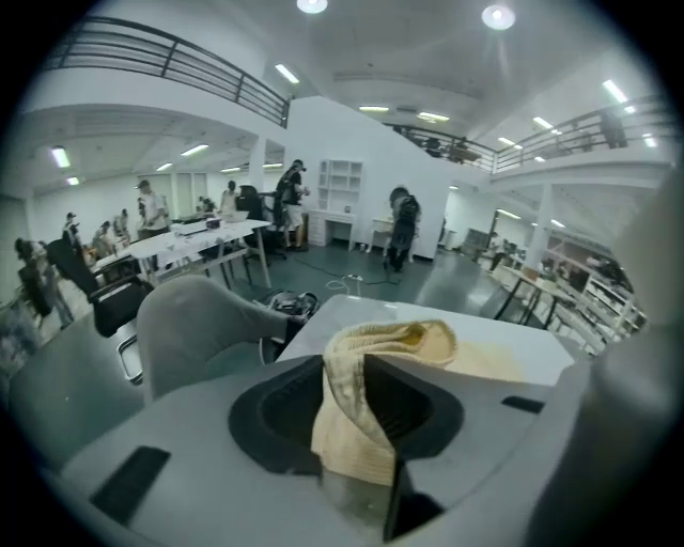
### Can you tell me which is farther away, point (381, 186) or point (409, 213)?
Point (381, 186) is further.

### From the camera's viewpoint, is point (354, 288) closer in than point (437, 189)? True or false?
True.

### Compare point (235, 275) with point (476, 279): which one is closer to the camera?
I'd say point (235, 275).

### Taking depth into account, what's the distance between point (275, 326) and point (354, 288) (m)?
Close to 1.53 metres.

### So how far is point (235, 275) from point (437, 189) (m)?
My estimate is 4.02 metres.

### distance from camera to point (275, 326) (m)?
Its depth is about 0.51 metres.

